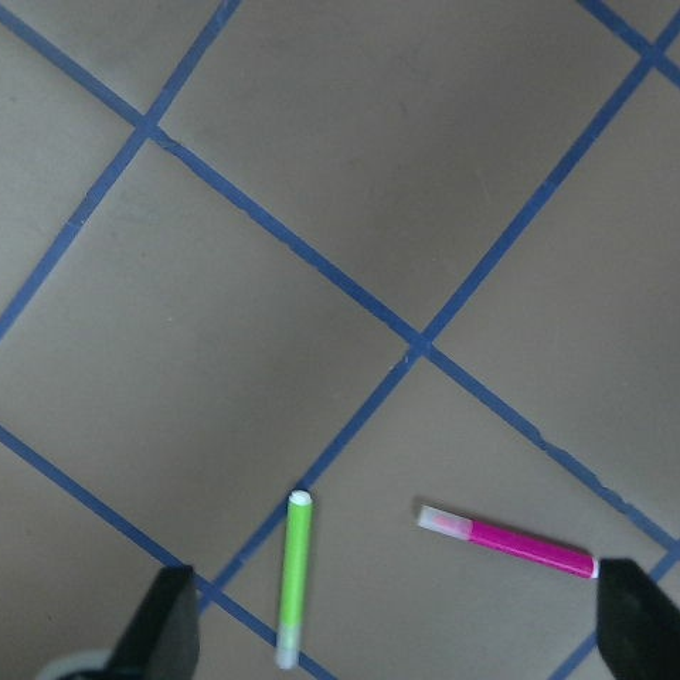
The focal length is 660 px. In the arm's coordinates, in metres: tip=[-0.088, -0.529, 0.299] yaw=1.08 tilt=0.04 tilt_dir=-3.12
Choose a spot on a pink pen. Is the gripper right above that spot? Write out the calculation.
Pink pen: pixel (490, 537)
Going straight down, the gripper lands at: (371, 388)
Error right in the image ≈ 0.083 m
Error up in the image ≈ -0.106 m
Image right, in the arm's axes = (cos(yaw), sin(yaw)) = (cos(1.08), sin(1.08)) = (0.471, 0.882)
Image up, in the arm's axes = (-sin(yaw), cos(yaw)) = (-0.882, 0.471)
Move = error right × image right + error up × image up = 0.083 × (0.471, 0.882) + (-0.106) × (-0.882, 0.471) = (0.133, 0.023) m
Goal = tip + move = (-0.088, -0.529) + (0.133, 0.023) = (0.045, -0.506) m
Length of the move = √(0.133² + 0.023²) = 0.135 m
Lined up (within 0.02 m)? 0.135 ≥ 0.02, so no
